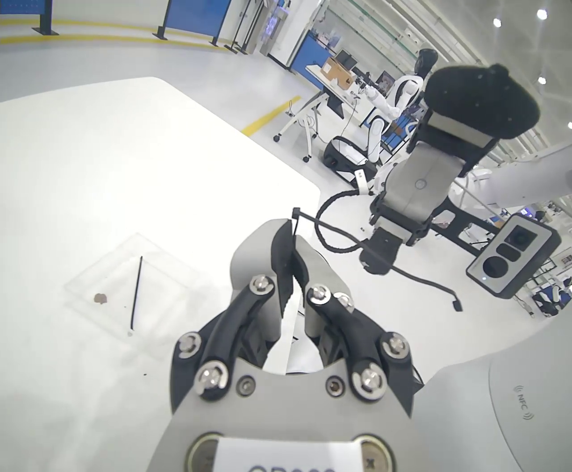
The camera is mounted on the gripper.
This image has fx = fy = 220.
The distance between the lens and the spot at pixel (x=408, y=297) is 6 feet.
Of the spot at pixel (x=79, y=337) and the spot at pixel (x=330, y=102), the one with the larger depth is the spot at pixel (x=330, y=102).
The spot at pixel (x=94, y=56) has a depth from the camera of 5 feet.
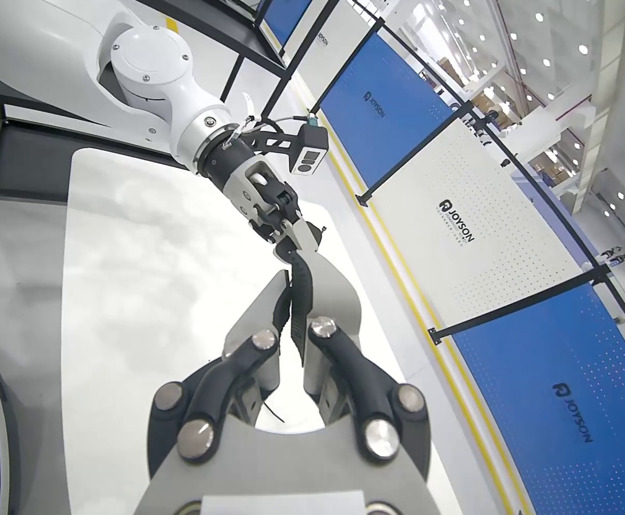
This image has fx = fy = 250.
The distance between the lens and the spot at pixel (x=506, y=248) is 4 feet.
Of the spot at pixel (x=166, y=268) and the spot at pixel (x=394, y=45), the one with the larger depth is the spot at pixel (x=394, y=45).
The spot at pixel (x=400, y=171) has a depth from the camera of 5 feet.
